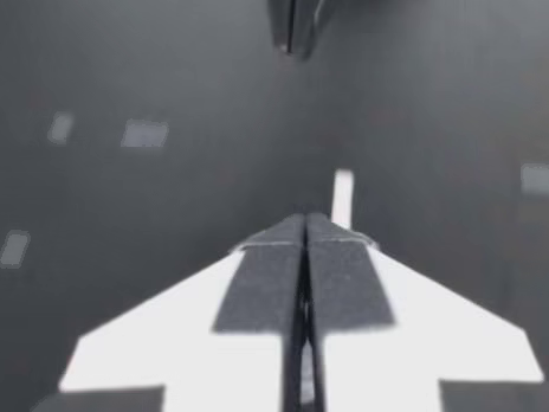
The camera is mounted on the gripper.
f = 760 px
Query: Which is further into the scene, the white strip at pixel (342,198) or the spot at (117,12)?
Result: The spot at (117,12) lies farther out.
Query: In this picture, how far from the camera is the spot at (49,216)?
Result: That's 37.7 centimeters.
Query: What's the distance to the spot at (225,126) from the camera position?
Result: Maybe 41.5 centimeters.
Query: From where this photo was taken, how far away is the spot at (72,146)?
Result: Roughly 40.4 centimeters from the viewpoint.
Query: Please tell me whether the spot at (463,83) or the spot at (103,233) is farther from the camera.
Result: The spot at (463,83) is further away.
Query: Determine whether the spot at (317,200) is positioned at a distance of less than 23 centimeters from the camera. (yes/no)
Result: No
